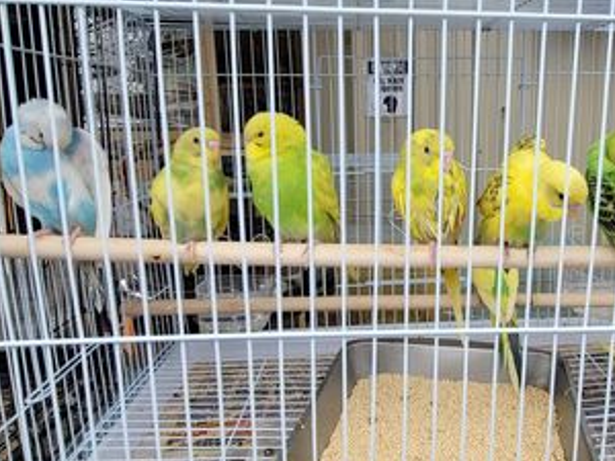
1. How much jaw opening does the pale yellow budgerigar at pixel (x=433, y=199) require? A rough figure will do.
44 millimetres.
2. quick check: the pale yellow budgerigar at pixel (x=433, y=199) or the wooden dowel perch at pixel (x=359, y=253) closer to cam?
The wooden dowel perch.
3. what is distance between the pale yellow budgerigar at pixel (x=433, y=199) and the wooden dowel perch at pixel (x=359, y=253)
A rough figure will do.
90 millimetres.
